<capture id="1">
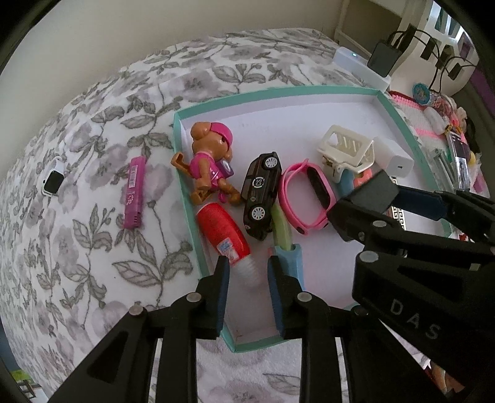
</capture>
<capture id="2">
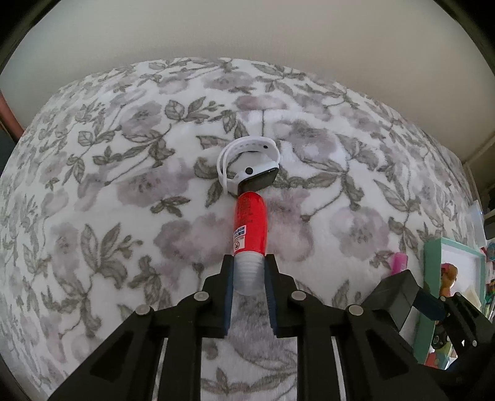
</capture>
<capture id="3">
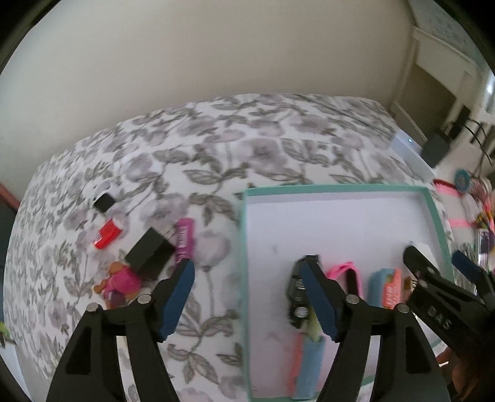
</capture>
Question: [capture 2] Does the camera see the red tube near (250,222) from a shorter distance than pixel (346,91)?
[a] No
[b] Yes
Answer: [b]

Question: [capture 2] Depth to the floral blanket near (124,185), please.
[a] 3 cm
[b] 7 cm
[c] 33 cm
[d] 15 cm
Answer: [d]

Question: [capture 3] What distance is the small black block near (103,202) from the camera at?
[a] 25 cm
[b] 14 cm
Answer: [a]

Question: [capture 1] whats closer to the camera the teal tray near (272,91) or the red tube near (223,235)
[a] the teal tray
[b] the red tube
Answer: [b]

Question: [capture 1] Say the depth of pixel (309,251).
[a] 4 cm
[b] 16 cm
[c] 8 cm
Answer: [b]

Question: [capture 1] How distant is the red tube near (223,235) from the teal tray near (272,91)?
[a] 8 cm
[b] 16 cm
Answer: [b]

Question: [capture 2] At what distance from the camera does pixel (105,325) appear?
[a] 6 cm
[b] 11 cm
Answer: [b]

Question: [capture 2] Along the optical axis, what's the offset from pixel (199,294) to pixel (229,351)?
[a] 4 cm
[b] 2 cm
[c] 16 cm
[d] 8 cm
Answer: [a]

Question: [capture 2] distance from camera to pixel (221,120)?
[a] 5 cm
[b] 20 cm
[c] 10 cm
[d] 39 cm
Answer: [b]

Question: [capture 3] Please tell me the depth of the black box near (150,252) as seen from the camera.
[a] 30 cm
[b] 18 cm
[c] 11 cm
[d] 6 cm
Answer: [b]

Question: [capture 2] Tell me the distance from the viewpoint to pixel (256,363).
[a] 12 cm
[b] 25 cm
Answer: [a]

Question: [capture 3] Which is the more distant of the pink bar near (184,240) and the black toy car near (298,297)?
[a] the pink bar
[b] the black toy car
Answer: [a]

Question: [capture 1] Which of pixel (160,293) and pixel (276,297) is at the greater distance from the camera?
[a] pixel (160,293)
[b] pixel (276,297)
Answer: [a]

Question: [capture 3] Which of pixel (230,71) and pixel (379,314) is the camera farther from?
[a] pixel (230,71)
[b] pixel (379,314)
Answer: [a]

